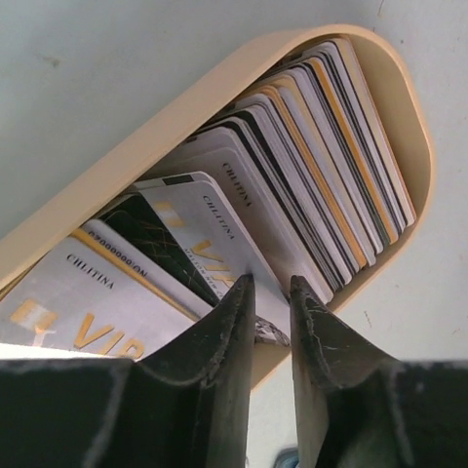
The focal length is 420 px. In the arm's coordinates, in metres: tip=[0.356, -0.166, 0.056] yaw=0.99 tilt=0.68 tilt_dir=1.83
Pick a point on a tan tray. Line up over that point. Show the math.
Tan tray: at (61, 214)
Where the gripper would land: (270, 285)
Error right in the image ≈ -0.061 m
Error up in the image ≈ 0.033 m
Image right, in the arm's axes = (cos(yaw), sin(yaw)) = (cos(0.99), sin(0.99)) = (0.549, 0.836)
Image up, in the arm's axes = (-sin(yaw), cos(yaw)) = (-0.836, 0.549)
Move = error right * image right + error up * image up = -0.061 * (0.549, 0.836) + 0.033 * (-0.836, 0.549) = (-0.061, -0.033) m
Goal = tip + move = (0.356, -0.166) + (-0.061, -0.033) = (0.295, -0.199) m
Distance to move = sqrt((-0.061)^2 + (-0.033)^2) = 0.069 m
Lined up already (within 0.02 m)? 0.069 >= 0.02, so no
